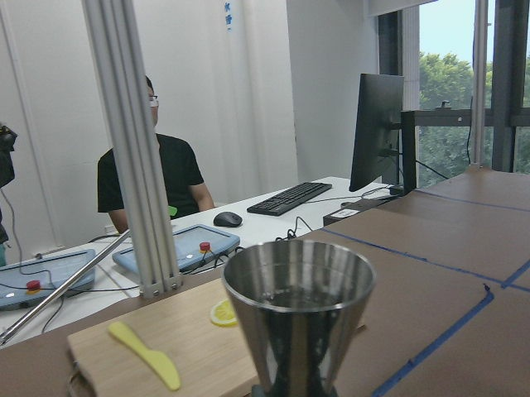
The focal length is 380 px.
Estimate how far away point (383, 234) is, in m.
0.802
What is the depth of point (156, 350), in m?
0.471
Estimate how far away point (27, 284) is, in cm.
89.0
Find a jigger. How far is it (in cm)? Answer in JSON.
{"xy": [299, 293], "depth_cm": 14.7}
